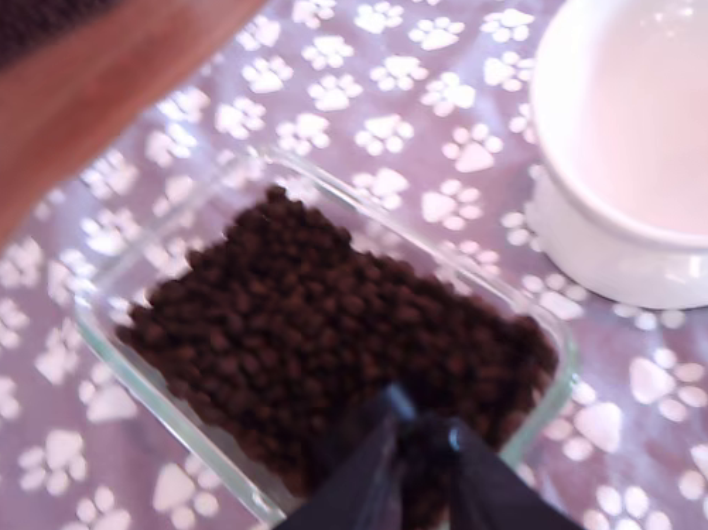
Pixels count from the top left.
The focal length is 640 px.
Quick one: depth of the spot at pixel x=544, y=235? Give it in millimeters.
Roughly 310 mm.
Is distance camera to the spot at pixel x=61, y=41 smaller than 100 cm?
Yes.
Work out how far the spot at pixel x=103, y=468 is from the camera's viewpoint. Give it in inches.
Around 11.7 in.
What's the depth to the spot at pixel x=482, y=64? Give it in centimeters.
The camera is 39.3 cm from the spot at pixel x=482, y=64.
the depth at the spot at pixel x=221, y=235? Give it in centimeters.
31.0 cm.
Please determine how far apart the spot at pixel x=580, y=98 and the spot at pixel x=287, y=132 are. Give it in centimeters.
Estimated: 18.1 cm.
